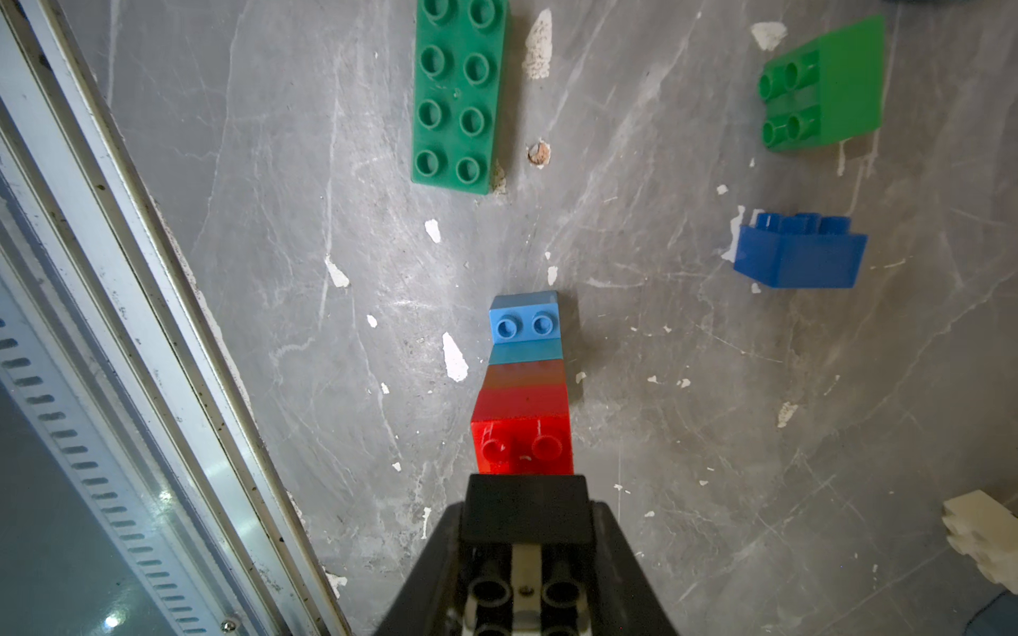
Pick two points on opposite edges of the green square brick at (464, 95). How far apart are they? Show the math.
True size ≈ 3.1 cm
Edges: (414, 93), (498, 97)
Size in pixels = sqrt((498 - 414)^2 + (97 - 93)^2) = 84 px
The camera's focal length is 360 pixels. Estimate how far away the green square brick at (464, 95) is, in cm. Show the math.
Distance = focal length * true size / size in pixels = 360 * 3.1 / 84 = 13.3 cm
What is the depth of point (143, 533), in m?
0.24
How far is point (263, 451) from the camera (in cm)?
21.8
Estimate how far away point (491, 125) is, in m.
0.14
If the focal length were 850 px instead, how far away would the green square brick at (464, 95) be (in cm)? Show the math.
Distance = focal length * true size / size in pixels = 850 * 3.1 / 84 = 31.4 cm
